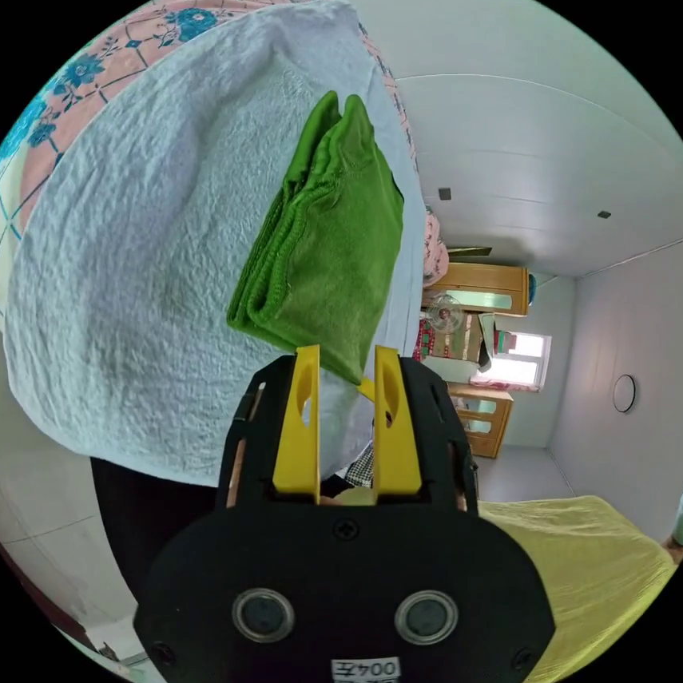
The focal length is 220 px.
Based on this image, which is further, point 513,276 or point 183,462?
point 513,276

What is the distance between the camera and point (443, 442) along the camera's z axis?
7.1 centimetres

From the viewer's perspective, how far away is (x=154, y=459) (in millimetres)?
116

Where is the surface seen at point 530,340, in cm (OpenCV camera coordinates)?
(312.7, -5.8, 297.2)

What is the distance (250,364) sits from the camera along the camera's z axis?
208 mm

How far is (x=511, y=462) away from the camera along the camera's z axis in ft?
8.608

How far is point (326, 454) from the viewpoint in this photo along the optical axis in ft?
1.190

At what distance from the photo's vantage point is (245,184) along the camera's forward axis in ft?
0.560

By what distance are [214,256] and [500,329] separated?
13.006 ft

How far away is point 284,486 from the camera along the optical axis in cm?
5.9

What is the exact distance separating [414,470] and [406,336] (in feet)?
2.857

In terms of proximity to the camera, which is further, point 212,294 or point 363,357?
point 363,357

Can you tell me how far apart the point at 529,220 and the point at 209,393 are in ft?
8.603

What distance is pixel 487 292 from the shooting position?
280.5 centimetres

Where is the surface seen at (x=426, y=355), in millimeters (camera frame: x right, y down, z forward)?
(1277, 195, 3274)

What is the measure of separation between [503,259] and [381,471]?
367.9cm

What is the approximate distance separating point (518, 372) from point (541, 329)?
0.831 metres

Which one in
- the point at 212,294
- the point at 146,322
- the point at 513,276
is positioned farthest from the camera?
the point at 513,276

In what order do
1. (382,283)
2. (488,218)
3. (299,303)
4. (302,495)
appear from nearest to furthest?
1. (302,495)
2. (299,303)
3. (382,283)
4. (488,218)

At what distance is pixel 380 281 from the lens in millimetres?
393

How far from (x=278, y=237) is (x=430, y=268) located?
226.4cm

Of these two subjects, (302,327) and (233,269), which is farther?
(302,327)

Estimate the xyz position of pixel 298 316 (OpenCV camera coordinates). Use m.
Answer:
(-0.045, -0.026, 0.233)
